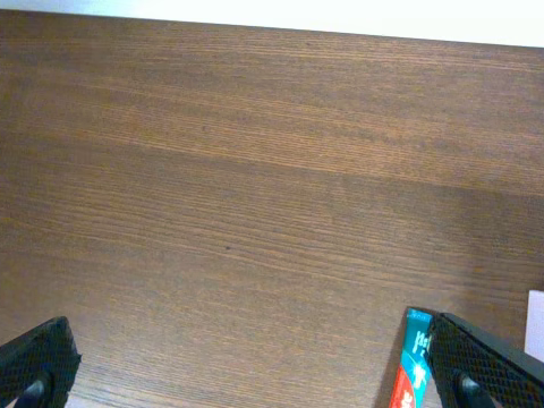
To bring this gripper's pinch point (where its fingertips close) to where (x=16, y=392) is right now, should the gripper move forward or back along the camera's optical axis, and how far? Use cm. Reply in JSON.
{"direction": "back", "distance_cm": 2.5}

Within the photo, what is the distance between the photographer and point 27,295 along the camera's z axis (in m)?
0.382

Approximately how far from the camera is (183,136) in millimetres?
391

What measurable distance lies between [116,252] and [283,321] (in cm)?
18.8

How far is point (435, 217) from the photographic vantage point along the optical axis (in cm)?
35.9

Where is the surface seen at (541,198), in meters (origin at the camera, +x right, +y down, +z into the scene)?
(0.252, -0.005, 0.353)

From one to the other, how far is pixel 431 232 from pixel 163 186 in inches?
10.70

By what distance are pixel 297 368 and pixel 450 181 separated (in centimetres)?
23.2

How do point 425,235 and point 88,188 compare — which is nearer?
point 425,235

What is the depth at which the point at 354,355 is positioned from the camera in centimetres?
34.8

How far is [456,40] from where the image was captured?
1.247 feet

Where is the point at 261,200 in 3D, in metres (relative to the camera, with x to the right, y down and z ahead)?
(-0.011, -0.004, 0.375)

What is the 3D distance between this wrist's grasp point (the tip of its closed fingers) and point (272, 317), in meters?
0.275

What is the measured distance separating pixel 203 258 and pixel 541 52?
393 millimetres

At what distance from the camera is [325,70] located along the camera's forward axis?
387mm

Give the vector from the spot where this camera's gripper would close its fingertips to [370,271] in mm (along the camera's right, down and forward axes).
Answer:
(99, 31, 262)

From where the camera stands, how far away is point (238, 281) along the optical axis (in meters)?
0.366

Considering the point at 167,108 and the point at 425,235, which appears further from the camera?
the point at 167,108

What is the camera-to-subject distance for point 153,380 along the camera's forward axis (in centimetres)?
36.0

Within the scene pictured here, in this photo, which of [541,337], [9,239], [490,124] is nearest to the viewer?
[541,337]

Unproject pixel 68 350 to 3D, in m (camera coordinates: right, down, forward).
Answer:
(-0.051, 0.037, 0.090)

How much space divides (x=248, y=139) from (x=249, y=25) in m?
0.130

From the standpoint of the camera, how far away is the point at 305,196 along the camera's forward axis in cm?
37.2

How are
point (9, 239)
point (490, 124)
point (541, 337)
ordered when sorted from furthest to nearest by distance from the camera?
1. point (9, 239)
2. point (490, 124)
3. point (541, 337)

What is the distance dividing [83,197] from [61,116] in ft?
0.328

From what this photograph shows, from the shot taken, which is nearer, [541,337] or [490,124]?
[541,337]

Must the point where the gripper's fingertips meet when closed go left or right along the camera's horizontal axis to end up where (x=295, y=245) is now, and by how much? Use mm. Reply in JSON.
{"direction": "right", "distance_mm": 28}
